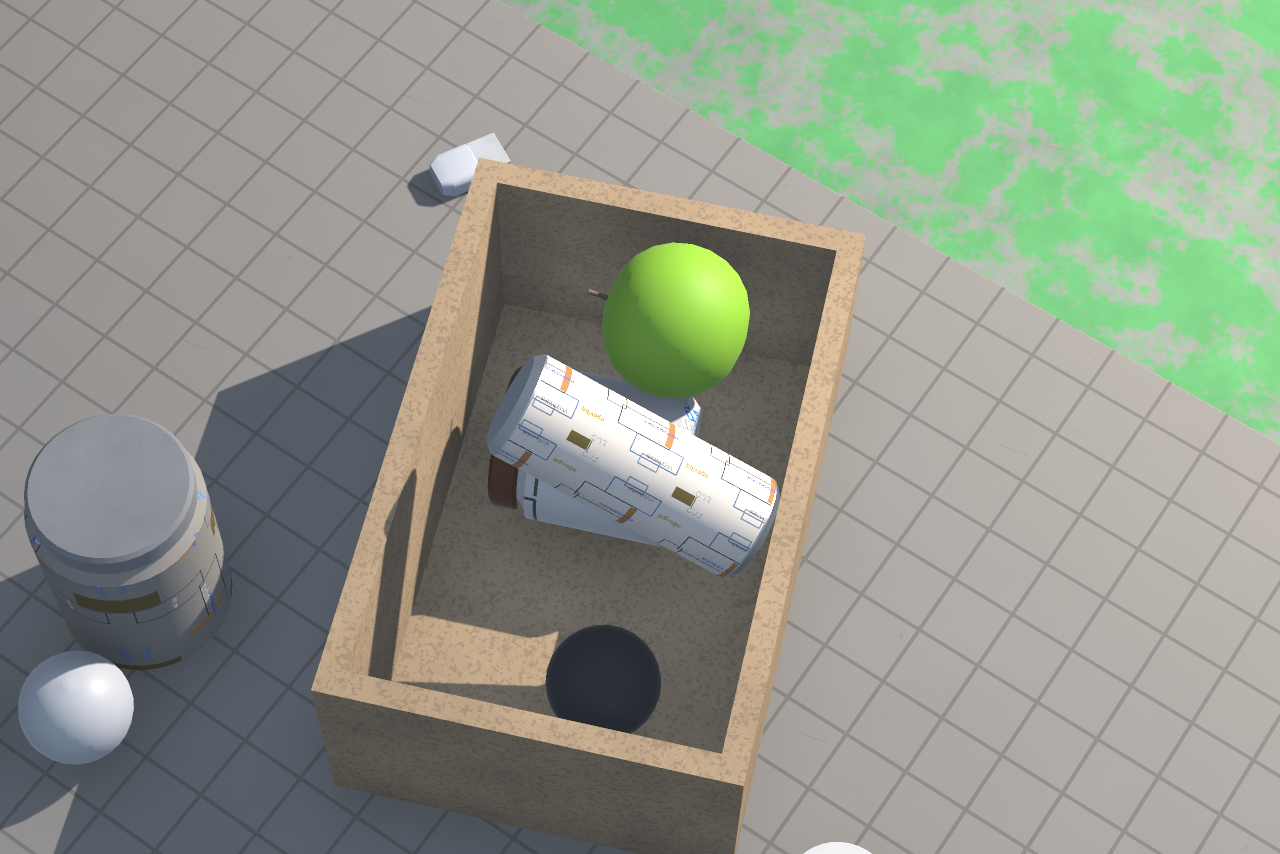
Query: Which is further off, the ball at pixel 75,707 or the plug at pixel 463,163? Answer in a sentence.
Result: The more distant is the plug.
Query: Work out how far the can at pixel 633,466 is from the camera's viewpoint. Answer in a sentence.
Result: It's about 1.18 m away.
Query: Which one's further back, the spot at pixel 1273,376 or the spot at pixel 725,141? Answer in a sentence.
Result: The spot at pixel 1273,376 is farther.
